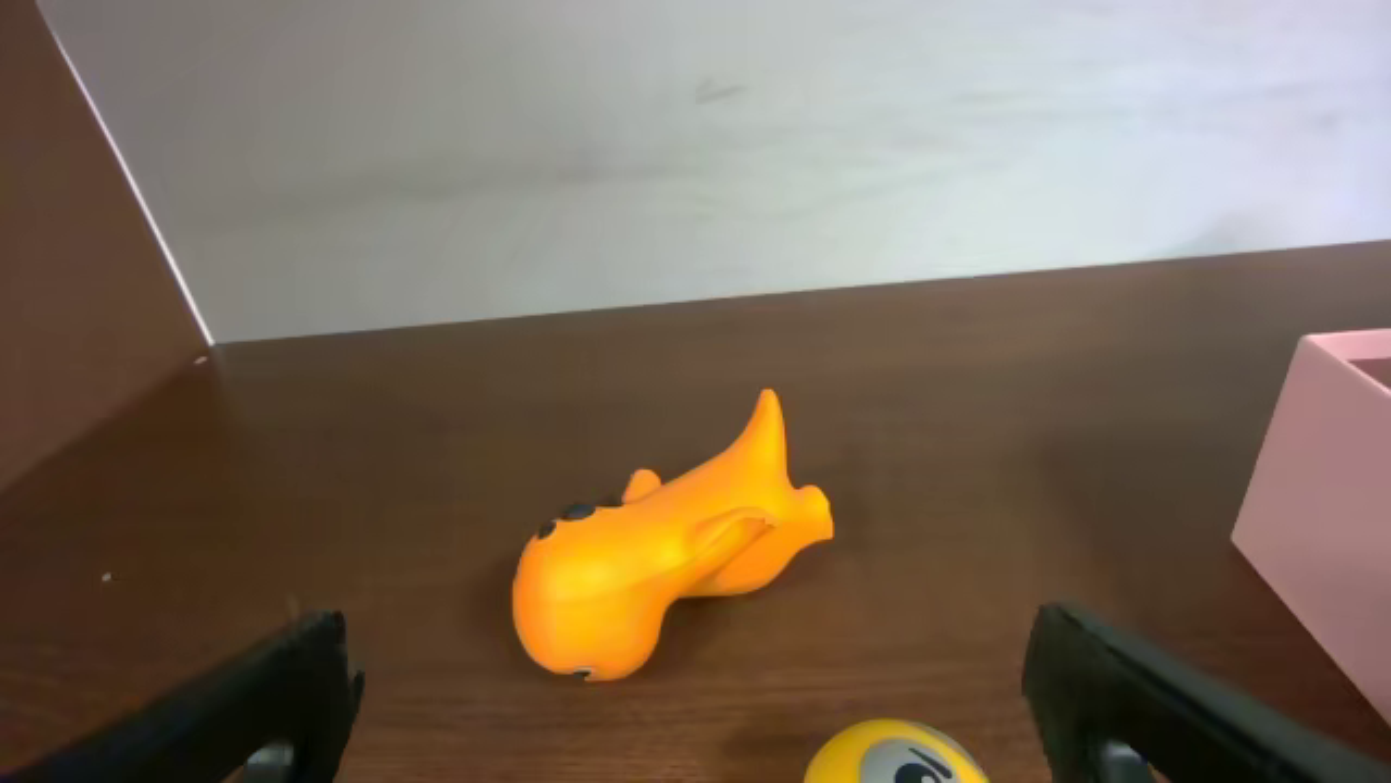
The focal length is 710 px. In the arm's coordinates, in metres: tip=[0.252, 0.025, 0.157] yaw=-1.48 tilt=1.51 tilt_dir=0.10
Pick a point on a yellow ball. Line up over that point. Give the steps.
Yellow ball: at (885, 751)
Going straight down, the gripper lands: below the picture
Gap right in the picture ≈ 0.040 m
Gap up in the picture ≈ 0.054 m
Picture right, in the arm's axes = (cos(yaw), sin(yaw)) = (cos(-1.48), sin(-1.48)) = (0.091, -0.996)
Picture up, in the arm's axes = (-sin(yaw), cos(yaw)) = (0.996, 0.091)
Move = gap right × picture right + gap up × picture up = 0.040 × (0.091, -0.996) + 0.054 × (0.996, 0.091) = (0.057, -0.035) m
Goal = tip + move = (0.252, 0.025) + (0.057, -0.035) = (0.309, -0.010) m
Length of the move = √(0.057² + (-0.035)²) = 0.067 m
Lined up already (within 0.02 m)? 0.067 ≥ 0.02, so no
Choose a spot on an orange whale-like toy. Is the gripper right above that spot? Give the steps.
Orange whale-like toy: at (703, 533)
Going straight down, the gripper lands: below the picture
Gap right in the picture ≈ -0.011 m
Gap up in the picture ≈ 0.152 m
Picture right, in the arm's axes = (cos(yaw), sin(yaw)) = (cos(-1.48), sin(-1.48)) = (0.091, -0.996)
Picture up, in the arm's axes = (-sin(yaw), cos(yaw)) = (0.996, 0.091)
Move = gap right × picture right + gap up × picture up = -0.011 × (0.091, -0.996) + 0.152 × (0.996, 0.091) = (0.150, 0.025) m
Goal = tip + move = (0.252, 0.025) + (0.150, 0.025) = (0.402, 0.050) m
Length of the move = √(0.150² + 0.025²) = 0.152 m
Lined up (within 0.02 m)? 0.152 ≥ 0.02, so no
